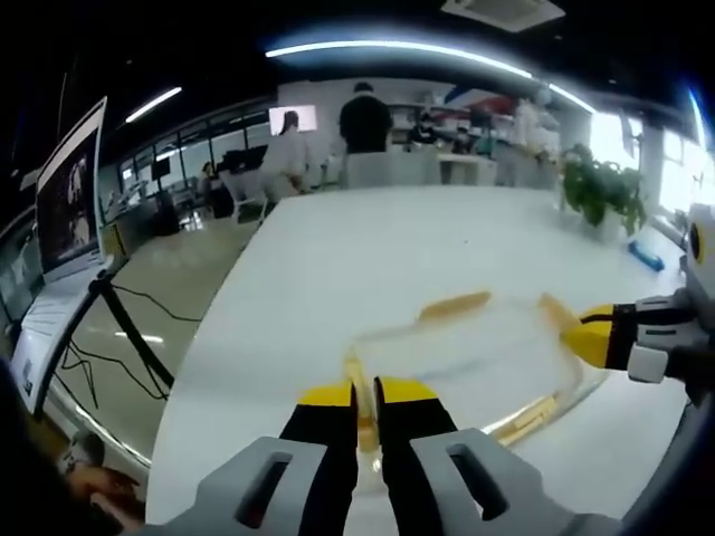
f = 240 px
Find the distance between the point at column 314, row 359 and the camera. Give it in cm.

~25.3 cm

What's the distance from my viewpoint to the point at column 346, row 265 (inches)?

~17.0 in

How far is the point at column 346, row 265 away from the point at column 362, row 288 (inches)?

~3.1 in

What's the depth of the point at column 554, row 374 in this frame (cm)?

~17.3 cm

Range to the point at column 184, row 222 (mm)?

~3608 mm

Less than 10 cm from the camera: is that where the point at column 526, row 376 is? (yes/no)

No

